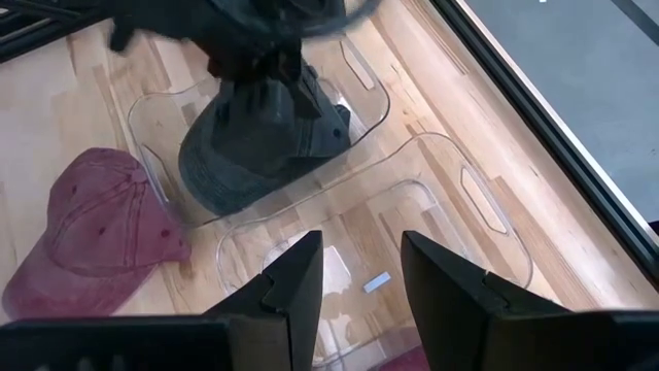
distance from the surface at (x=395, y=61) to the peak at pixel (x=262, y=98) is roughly 33.4 centimeters
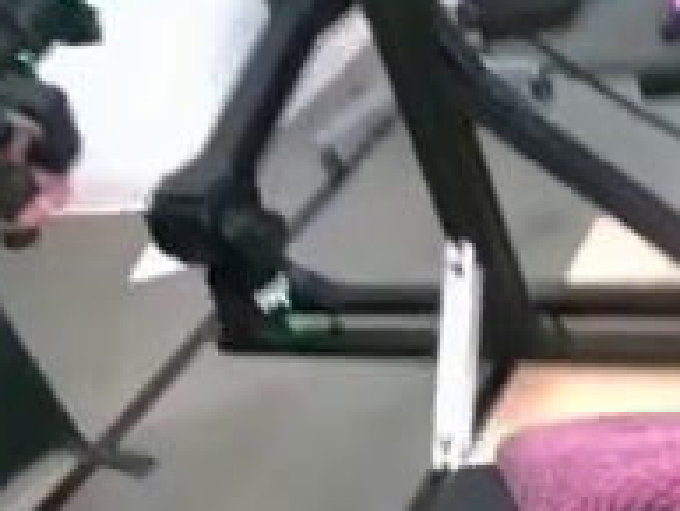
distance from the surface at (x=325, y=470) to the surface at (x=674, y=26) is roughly 156.0 centimeters
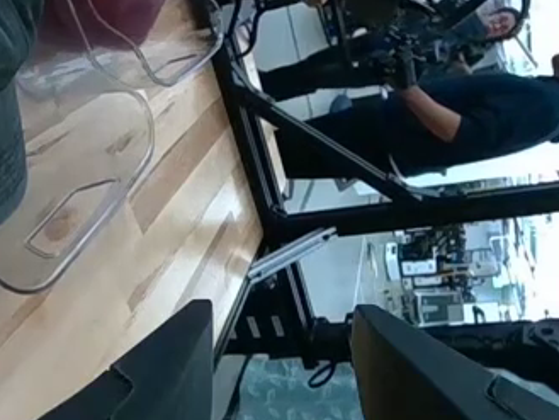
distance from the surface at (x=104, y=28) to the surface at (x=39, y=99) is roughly 7.2 centimeters
